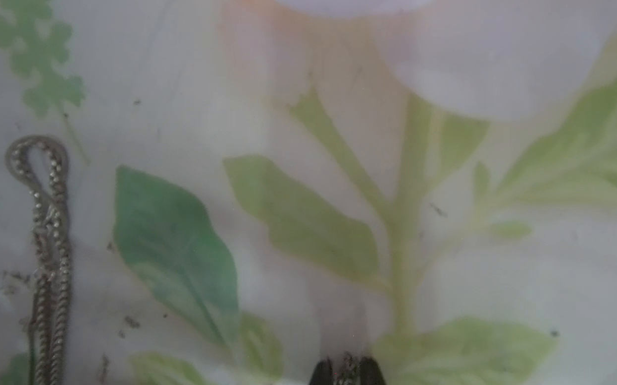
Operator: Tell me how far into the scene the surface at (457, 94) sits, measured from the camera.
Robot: 2.9 inches
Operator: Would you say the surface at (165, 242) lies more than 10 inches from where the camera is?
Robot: no
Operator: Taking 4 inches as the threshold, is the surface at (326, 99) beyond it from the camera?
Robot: no
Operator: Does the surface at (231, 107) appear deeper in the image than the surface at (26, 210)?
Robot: no
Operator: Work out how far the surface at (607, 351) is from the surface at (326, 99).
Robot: 3.8 inches
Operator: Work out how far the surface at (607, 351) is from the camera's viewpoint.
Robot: 3.2 inches
